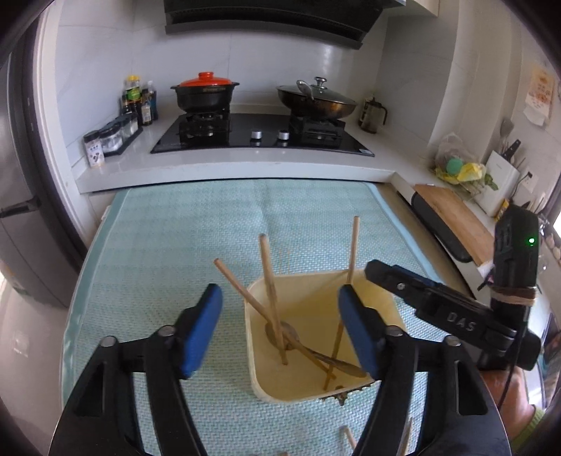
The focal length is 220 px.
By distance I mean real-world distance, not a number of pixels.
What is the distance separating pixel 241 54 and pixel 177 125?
45.0 cm

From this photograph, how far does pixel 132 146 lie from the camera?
576mm

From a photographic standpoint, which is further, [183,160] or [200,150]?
[200,150]

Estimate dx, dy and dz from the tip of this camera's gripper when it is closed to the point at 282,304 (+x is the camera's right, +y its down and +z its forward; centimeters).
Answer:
(0.5, 5.4, 12.5)

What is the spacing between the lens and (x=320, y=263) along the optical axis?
1.314 feet

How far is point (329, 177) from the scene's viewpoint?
0.611 meters

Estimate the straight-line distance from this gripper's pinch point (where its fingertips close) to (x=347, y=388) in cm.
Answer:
11.9

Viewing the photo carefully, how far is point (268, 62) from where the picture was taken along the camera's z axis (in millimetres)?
781

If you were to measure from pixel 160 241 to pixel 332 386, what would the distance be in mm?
396

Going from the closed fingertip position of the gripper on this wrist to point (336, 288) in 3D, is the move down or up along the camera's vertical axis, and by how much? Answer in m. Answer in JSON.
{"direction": "down", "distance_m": 0.033}

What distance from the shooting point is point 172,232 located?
16.10 inches

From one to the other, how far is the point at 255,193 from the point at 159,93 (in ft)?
2.585

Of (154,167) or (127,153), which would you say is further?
(127,153)

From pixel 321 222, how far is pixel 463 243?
376mm

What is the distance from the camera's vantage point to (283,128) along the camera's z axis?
76.8cm

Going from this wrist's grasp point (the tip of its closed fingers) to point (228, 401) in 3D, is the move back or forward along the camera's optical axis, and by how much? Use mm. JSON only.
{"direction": "forward", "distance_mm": 81}

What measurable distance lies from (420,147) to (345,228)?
1.996 ft

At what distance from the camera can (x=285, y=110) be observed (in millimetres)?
953

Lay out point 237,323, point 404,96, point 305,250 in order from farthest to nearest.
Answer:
point 404,96 > point 305,250 > point 237,323

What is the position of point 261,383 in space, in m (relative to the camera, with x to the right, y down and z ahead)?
(-0.023, 0.199, 0.234)

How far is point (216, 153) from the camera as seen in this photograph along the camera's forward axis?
55.4 centimetres

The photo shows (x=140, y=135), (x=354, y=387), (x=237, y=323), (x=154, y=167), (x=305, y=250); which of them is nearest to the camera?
(x=354, y=387)

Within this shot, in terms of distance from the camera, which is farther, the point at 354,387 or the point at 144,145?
the point at 144,145

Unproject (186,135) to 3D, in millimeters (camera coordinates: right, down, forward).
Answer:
(-312, -327, 634)

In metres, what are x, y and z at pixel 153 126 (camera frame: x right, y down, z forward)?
(-0.531, -0.447, 0.728)

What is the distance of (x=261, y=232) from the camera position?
44.2cm

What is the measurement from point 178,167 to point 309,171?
0.356 meters
